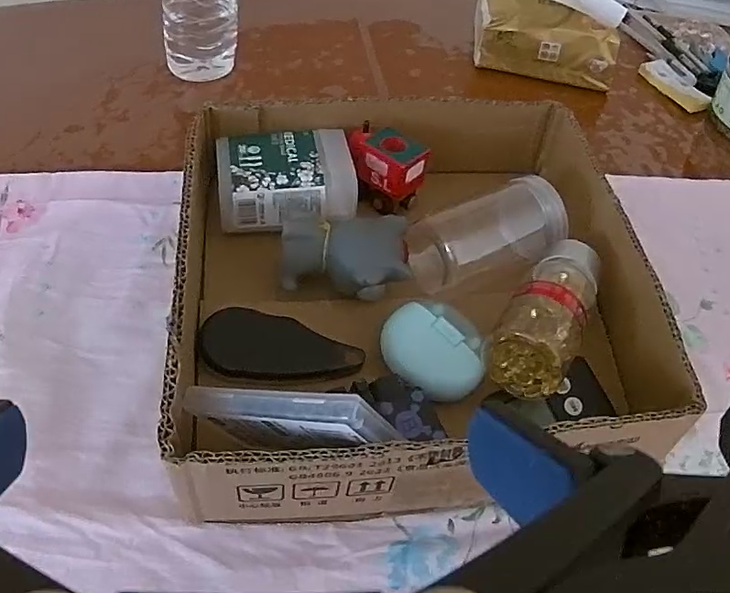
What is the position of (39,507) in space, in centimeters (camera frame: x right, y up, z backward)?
(-15.8, -10.9, -30.1)

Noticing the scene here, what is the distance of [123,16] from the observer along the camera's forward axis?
0.607 m

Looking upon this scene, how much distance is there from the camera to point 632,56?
654 millimetres

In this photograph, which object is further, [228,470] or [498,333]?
[498,333]

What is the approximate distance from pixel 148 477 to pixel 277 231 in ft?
0.569

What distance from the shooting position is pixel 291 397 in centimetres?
26.8

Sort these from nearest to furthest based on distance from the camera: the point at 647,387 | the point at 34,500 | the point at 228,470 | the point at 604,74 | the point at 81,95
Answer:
the point at 228,470 < the point at 34,500 < the point at 647,387 < the point at 81,95 < the point at 604,74

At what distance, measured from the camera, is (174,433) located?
0.268 metres

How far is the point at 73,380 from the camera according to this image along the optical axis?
35.0cm

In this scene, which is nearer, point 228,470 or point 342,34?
point 228,470

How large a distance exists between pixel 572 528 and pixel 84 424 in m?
0.312

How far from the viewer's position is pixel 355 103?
0.425m

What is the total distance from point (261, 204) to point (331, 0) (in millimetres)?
363

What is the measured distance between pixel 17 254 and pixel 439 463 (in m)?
0.296

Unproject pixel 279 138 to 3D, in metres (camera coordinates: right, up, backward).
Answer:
(-0.052, 0.098, -0.416)

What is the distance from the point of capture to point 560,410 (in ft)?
1.156

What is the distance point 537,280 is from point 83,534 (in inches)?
10.42

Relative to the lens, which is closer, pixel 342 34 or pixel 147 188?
pixel 147 188

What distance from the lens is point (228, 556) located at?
1.005ft

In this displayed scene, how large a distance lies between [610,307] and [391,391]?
0.155 m

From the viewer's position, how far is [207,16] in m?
0.500

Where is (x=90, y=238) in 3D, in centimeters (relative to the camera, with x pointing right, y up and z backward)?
(-17.7, 3.6, -41.6)

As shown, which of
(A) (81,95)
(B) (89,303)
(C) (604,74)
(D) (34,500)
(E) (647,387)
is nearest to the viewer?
(D) (34,500)
